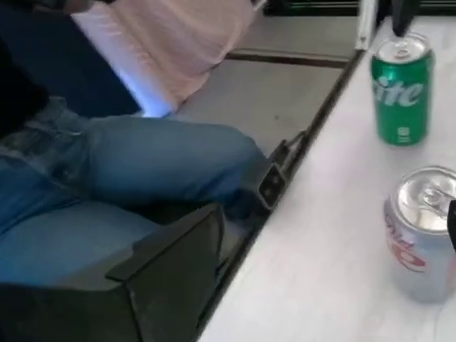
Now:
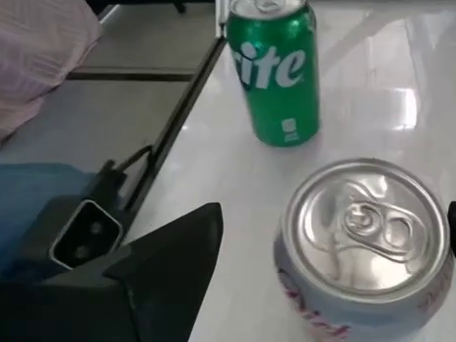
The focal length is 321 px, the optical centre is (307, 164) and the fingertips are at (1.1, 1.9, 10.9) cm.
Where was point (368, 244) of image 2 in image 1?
[432, 209]
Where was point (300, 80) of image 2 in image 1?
[416, 102]
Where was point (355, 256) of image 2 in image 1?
[424, 213]
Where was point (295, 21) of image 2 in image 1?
[419, 65]
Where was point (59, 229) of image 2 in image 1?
[261, 176]
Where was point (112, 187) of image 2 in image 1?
[283, 157]
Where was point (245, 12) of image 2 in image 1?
[385, 55]
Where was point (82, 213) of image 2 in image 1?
[271, 170]
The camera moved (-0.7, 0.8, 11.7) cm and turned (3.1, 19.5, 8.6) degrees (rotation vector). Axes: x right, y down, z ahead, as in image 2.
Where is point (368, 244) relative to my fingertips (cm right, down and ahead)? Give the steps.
Match in image 1: (432, 209)
Lens distortion: small
Corrected for the turn = (432, 209) rotated by (-3.1, -19.5, -8.6) degrees = (324, 213)
Disparity in x = 324 − 368 = -44 px
Pixels from centre = 324 − 307 = 17 px
Depth = (focal length × move right − pixels from centre × move ahead) ÷ disparity = (321 × (-0.7) − 17 × 11.7) ÷ (-44) = (-224.7 − 198.9) ÷ (-44) = -423.6 ÷ (-44) = 9.6 cm
Right of the camera = (x − centre x) × depth ÷ focal length = (368 − 307) × 9.6 ÷ 321 = 1.8 cm
Down from the camera = (y − centre y) × depth ÷ focal length = (244 − 164) × 9.6 ÷ 321 = 2.4 cm
From the fingertips = (right, down, depth) − fingertips = (1.8, 2.4, 9.6) − (1.1, 1.9, 10.9) = (0.7, 0.5, -1.3) cm
Between the fingers? yes
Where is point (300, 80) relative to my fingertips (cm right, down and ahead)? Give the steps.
Match in image 1: (416, 102)
Lens distortion: small
Corrected for the turn = (416, 102) rotated by (-3.1, -19.5, -8.6) degrees = (294, 116)
Disparity in y = 116 − 80 = 36 px
Pixels from centre = 116 − 164 = -48 px
Depth = (focal length × move down − pixels from centre × move ahead) ÷ disparity = (321 × 0.8 − (-48) × 11.7) ÷ 36 = (256.8 − (-561.6)) ÷ 36 = 818.4 ÷ 36 = 22.7 cm
Right of the camera = (x − centre x) × depth ÷ focal length = (300 − 307) × 22.7 ÷ 321 = -0.5 cm
Down from the camera = (y − centre y) × depth ÷ focal length = (80 − 164) × 22.7 ÷ 321 = -5.9 cm
From the fingertips = (right, down, depth) − fingertips = (-0.5, -5.9, 22.7) − (1.1, 1.9, 10.9) = (-1.6, -7.8, 11.8) cm
Between the fingers? no
